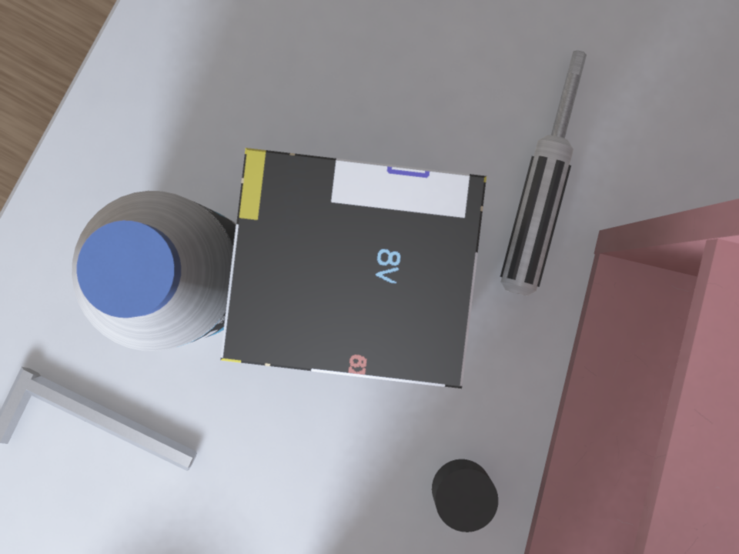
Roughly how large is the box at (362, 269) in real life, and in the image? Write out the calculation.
True size ≈ 7.8 cm
Edges: (232, 254), (473, 282)
Size in pixels = sqrt((473 - 232)^2 + (282 - 254)^2) = 243 px
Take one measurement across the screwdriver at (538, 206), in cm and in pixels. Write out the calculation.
True size ≈ 10.6 cm
Edges: (516, 293), (580, 50)
Size in pixels = sqrt((580 - 516)^2 + (293 - 50)^2) = 251 px
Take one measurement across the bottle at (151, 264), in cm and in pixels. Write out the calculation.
True size ≈ 5.5 cm
Edges: (141, 350), (160, 191)
Size in pixels = sqrt((160 - 141)^2 + (350 - 191)^2) = 160 px
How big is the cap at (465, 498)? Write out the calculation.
True size ≈ 3.1 cm
Edges: (447, 462), (480, 528)
Size in pixels = sqrt((480 - 447)^2 + (528 - 462)^2) = 74 px
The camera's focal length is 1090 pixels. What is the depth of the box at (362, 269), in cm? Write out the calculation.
Depth = focal length * true size / size in pixels = 1090 * 7.8 / 243 = 35.0 cm
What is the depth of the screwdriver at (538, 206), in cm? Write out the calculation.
Depth = focal length * true size / size in pixels = 1090 * 10.6 / 251 = 46.0 cm
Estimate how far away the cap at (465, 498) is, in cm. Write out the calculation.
Depth = focal length * true size / size in pixels = 1090 * 3.1 / 74 = 45.7 cm
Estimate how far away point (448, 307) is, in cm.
35.1
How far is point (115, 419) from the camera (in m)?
0.463
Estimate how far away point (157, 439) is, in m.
0.463
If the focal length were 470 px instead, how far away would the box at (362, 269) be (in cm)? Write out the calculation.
Depth = focal length * true size / size in pixels = 470 * 7.8 / 243 = 15.1 cm
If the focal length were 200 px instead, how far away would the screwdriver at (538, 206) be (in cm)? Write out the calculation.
Depth = focal length * true size / size in pixels = 200 * 10.6 / 251 = 8.4 cm
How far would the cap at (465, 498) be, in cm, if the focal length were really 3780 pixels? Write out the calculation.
Depth = focal length * true size / size in pixels = 3780 * 3.1 / 74 = 158.4 cm
